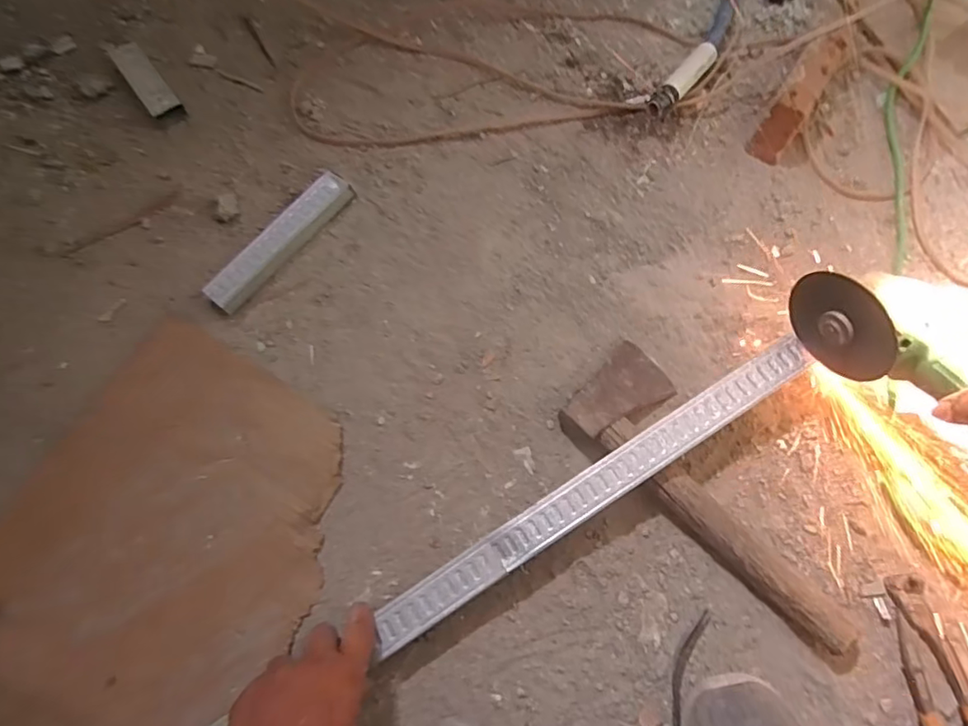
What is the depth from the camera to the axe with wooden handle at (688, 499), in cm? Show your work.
Edge pixels: (574, 391), (857, 634)
Actual size across the line of sight ≈ 34.4 cm
Size in the image = √((857 − 574)² + (634 − 391)²) = 373 px
Focal length ≈ 550 px
Depth = focal length × actual size / size in the image = 550 × 34.4 / 373 = 50.7 cm
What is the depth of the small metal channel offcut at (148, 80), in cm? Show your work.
Edge pixels: (119, 45), (168, 112)
Actual size across the line of sight ≈ 9.6 cm
Size in the image = √((168 − 119)² + (112 − 45)²) = 83 px
Depth = focal length × actual size / size in the image = 550 × 9.6 / 83 = 63.6 cm
